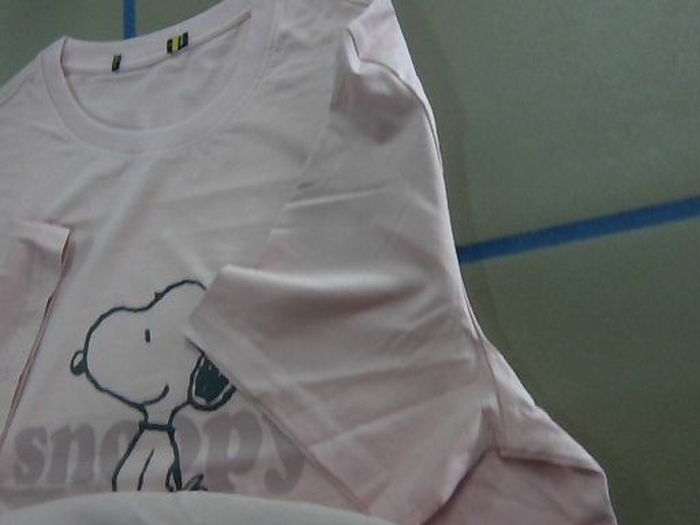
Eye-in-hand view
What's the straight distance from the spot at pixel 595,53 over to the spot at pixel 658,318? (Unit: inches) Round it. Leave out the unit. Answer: 6
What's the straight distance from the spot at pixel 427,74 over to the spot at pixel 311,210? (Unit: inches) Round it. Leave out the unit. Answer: 4
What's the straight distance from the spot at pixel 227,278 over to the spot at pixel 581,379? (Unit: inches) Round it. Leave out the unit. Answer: 8
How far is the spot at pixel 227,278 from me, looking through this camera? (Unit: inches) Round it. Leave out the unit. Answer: 15
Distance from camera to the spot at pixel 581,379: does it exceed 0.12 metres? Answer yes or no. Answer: yes
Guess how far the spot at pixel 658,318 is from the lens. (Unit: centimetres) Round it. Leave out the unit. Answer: 29
